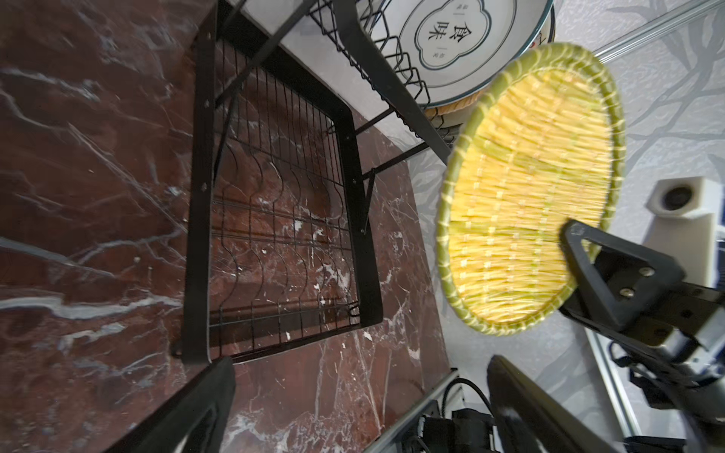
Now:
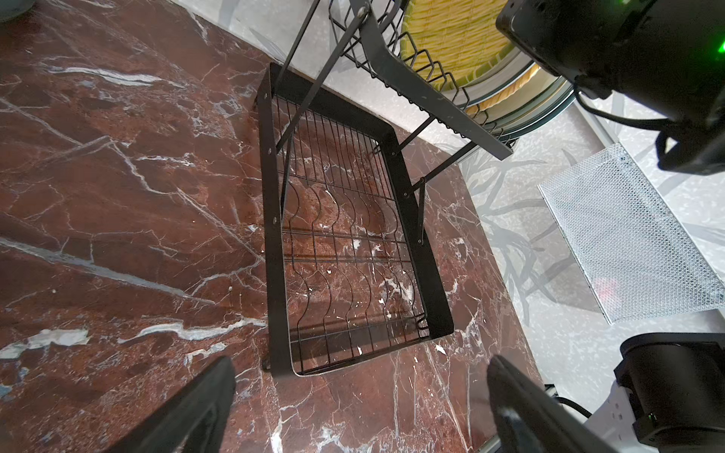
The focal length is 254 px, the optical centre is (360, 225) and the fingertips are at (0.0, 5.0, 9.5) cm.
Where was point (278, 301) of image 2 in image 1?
[198, 278]
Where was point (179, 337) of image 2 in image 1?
[54, 315]
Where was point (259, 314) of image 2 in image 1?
[174, 292]
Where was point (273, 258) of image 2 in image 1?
[198, 229]
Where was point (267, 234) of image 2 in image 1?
[193, 200]
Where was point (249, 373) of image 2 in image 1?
[152, 359]
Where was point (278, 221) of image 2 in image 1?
[209, 188]
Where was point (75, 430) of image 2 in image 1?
out of view
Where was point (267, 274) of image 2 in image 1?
[189, 247]
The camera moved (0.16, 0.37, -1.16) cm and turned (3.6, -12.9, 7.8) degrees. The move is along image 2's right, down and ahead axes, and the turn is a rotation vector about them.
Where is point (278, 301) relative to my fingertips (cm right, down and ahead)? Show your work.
Same point in image 1: (198, 278)
Lens distortion: small
Without the rotation = (198, 278) rotated by (-3.6, 12.9, -7.8) degrees = (276, 305)
Shift in y = 305 - 301 = 4 px, too small to triangulate
Depth by eye ≈ 26.0 cm
Right of the camera ≈ -8.4 cm
Down from the camera ≈ 7.3 cm
From the fingertips = (right, down, depth) - fingertips = (-8.4, 7.3, 26.0) - (0.0, 5.0, 9.5) = (-8.4, 2.3, 16.5) cm
Between the fingers? no
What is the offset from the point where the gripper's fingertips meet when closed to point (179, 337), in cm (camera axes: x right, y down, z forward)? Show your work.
Same point in image 1: (54, 315)
Lens distortion: small
Without the rotation = (54, 315) rotated by (-3.6, 12.9, -7.8) degrees = (173, 344)
Shift in y = 344 - 337 = 7 px, too small to triangulate
Depth by eye ≈ 24.5 cm
Right of the camera ≈ -17.5 cm
Down from the camera ≈ 10.2 cm
From the fingertips = (right, down, depth) - fingertips = (-17.5, 10.2, 24.5) - (0.0, 5.0, 9.5) = (-17.5, 5.2, 15.0) cm
Between the fingers? no
